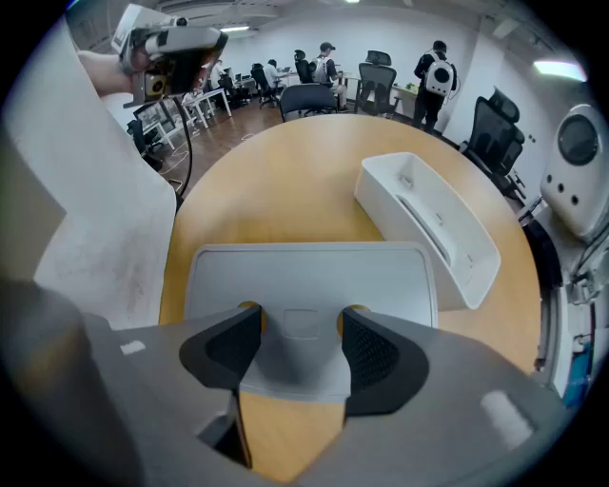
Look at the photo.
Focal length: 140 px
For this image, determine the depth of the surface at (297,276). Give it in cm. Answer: I'd estimate 11.2 cm.
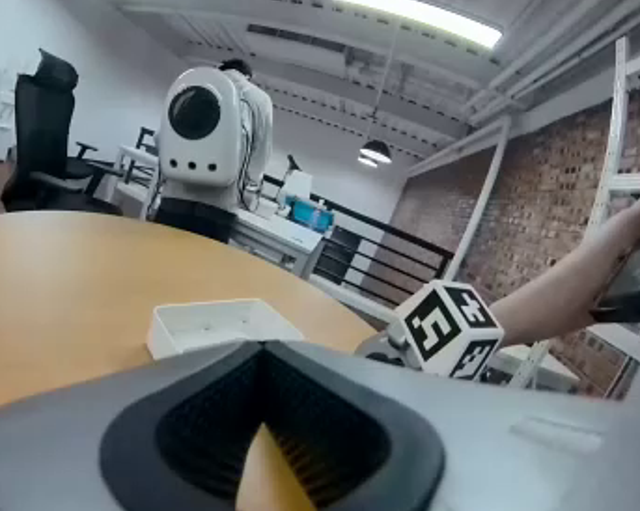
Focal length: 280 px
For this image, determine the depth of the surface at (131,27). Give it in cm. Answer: I'd estimate 334.3 cm.
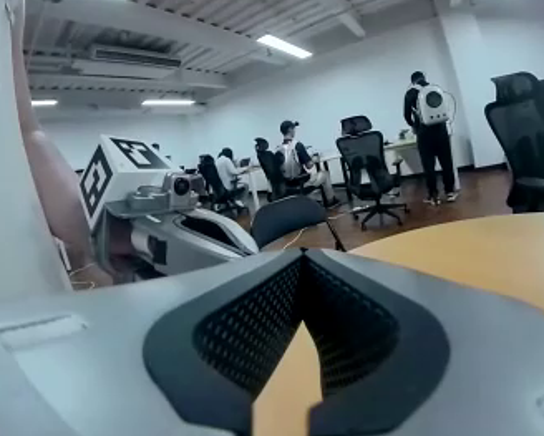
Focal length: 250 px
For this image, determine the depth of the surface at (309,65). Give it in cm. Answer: I'd estimate 436.1 cm.
